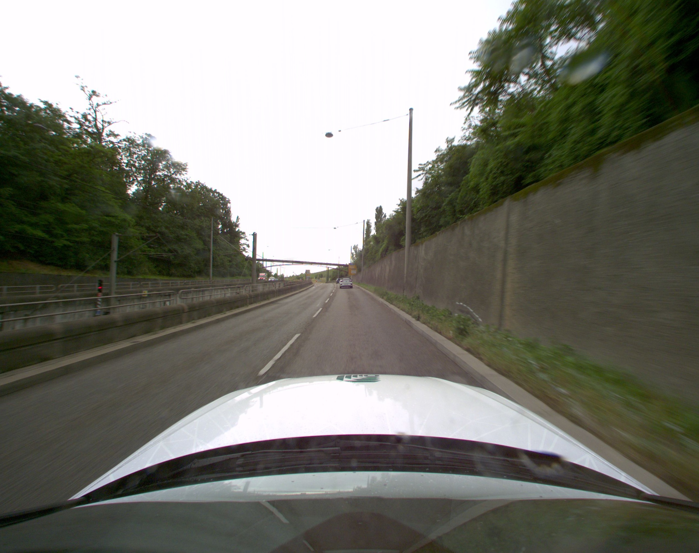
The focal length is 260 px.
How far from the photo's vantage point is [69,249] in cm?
2246

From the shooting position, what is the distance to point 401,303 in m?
12.6

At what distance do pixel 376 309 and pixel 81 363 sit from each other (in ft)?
32.6

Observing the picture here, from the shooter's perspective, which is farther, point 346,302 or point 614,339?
point 346,302

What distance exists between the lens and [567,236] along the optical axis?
4.22 metres

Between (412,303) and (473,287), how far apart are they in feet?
13.6

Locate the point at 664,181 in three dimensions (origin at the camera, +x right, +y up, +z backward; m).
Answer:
(3.48, 1.03, -2.93)

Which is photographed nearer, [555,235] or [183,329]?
[555,235]

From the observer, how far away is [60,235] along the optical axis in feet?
71.0

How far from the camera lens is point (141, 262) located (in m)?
30.3

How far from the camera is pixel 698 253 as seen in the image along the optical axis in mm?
2590

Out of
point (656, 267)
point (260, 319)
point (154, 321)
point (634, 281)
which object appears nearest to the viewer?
point (656, 267)

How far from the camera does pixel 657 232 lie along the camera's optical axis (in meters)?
2.97

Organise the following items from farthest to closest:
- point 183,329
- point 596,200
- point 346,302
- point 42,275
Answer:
point 42,275, point 346,302, point 183,329, point 596,200

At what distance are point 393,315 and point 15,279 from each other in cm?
2550

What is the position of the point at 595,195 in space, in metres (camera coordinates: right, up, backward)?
(3.49, 1.13, -3.79)

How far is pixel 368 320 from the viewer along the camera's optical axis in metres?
9.27

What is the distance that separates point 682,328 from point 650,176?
1.76 meters

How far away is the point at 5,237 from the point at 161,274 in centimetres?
1768

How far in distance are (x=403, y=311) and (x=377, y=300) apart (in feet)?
21.5

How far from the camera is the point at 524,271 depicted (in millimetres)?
5201

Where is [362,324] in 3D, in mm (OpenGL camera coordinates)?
(251, -1581, -8405)

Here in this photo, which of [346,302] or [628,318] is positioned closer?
[628,318]
